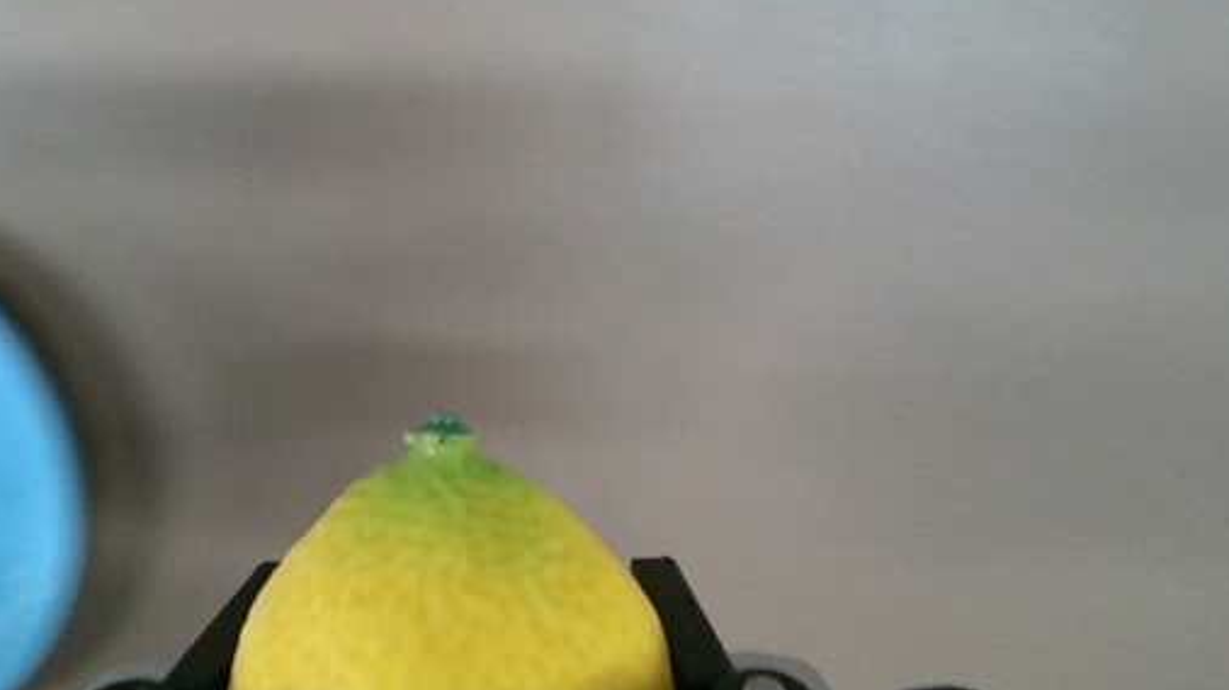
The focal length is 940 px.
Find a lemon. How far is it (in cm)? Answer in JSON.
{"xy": [452, 659], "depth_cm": 10.0}
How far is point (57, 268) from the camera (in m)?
0.31
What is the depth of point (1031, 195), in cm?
29.3
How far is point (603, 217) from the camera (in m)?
0.30
